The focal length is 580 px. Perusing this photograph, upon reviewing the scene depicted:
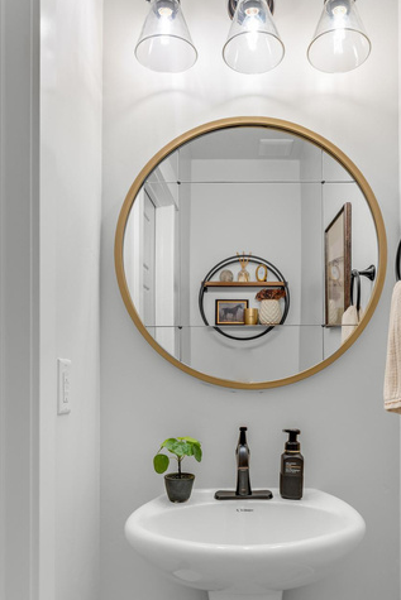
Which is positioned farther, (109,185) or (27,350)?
(109,185)

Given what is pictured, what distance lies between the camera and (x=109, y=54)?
171 centimetres

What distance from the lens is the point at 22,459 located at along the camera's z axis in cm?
104

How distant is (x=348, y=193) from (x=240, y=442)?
0.76m

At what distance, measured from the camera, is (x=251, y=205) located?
1637 millimetres

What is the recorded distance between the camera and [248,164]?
165 cm

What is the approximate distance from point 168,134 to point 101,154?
0.20m

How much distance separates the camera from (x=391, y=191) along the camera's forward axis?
165 cm

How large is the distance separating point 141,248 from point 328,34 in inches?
29.9

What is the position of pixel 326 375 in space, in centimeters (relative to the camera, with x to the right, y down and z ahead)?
(36, 22, 159)

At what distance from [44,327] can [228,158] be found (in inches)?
31.6

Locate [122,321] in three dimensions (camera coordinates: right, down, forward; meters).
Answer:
(-0.22, 0.06, 1.64)

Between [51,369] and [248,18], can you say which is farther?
[248,18]

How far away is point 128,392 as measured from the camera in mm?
1619

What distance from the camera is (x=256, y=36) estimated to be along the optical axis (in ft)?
5.20

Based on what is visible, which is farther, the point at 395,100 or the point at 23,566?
the point at 395,100

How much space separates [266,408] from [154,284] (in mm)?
467

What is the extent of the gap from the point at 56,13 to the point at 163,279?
0.67m

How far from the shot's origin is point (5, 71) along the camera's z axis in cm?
110

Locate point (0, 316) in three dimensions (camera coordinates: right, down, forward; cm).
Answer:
(-36, 3, 106)

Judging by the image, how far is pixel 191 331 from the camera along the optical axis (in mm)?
1599
